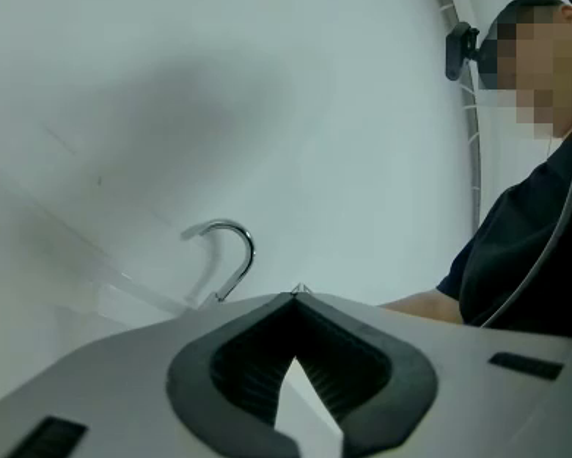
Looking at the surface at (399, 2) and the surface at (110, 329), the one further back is the surface at (399, 2).
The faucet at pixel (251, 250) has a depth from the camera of 554 mm.
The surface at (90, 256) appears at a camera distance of 358 mm.
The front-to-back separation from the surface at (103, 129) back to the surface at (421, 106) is 522 mm.
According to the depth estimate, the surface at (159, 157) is 374 mm from the camera.
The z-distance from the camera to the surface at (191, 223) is 456 mm.
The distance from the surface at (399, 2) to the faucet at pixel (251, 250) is 1126 mm.
